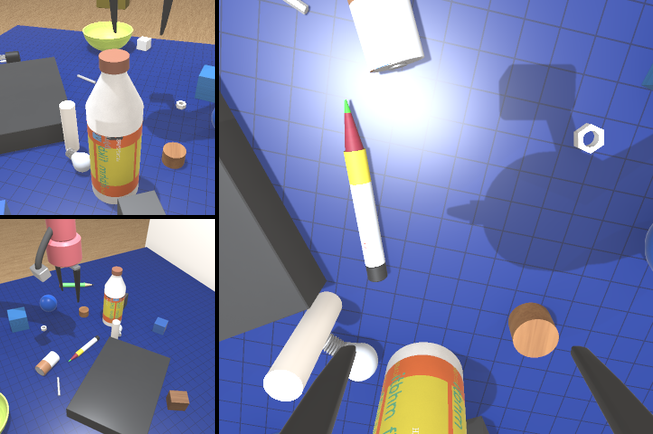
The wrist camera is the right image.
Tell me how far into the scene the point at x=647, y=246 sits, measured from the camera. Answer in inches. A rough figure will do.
9

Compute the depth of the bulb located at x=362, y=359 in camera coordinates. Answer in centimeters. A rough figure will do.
27

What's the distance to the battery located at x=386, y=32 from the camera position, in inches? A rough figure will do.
8

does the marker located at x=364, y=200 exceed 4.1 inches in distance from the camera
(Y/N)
Y.

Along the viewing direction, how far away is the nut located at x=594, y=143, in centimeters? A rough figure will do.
24

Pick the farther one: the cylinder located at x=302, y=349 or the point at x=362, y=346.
point at x=362, y=346

